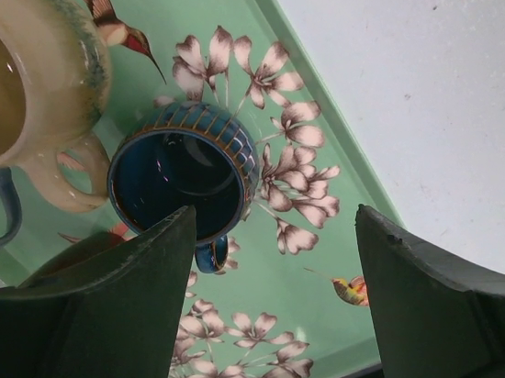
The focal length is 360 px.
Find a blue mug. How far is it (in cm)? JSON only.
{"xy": [188, 154], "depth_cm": 25.5}
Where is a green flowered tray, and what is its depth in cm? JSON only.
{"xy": [282, 319], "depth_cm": 31.6}
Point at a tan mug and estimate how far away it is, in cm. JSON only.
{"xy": [48, 67], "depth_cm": 16.0}
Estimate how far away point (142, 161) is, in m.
0.227
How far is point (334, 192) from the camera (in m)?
0.266
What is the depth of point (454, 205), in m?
0.270
